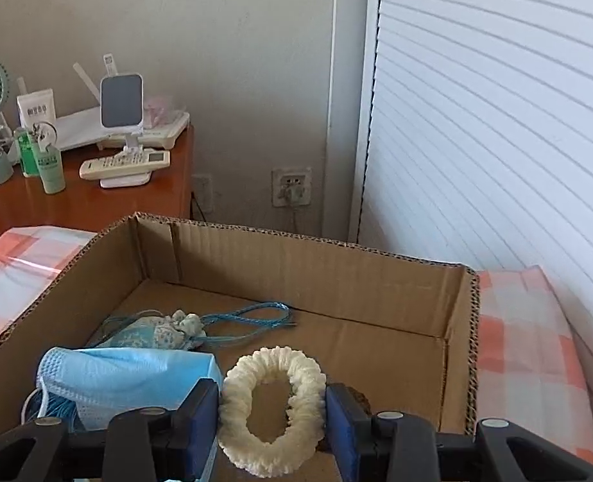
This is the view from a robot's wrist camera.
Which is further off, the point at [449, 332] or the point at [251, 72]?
point at [251, 72]
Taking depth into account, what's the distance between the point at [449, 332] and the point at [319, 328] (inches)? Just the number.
3.7
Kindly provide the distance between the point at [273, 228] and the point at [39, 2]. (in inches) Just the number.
27.8
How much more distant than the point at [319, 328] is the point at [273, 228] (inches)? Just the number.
29.9
